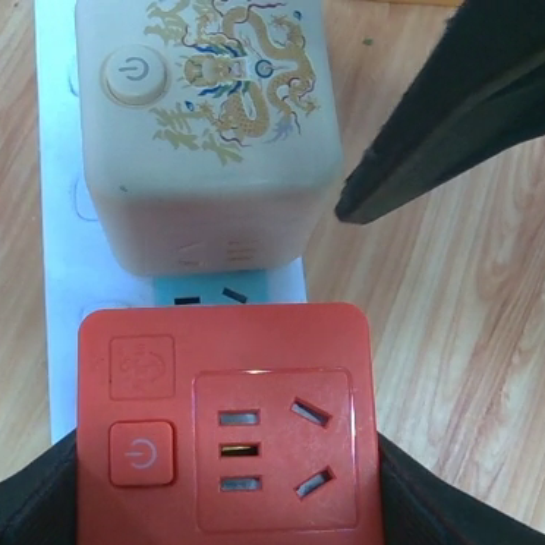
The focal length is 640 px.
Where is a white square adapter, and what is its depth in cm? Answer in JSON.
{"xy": [207, 98], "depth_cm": 13.6}
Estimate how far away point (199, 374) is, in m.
0.124
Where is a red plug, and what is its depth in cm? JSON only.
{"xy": [229, 501], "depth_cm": 12.1}
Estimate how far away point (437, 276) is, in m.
0.225
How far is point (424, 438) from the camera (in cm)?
21.4
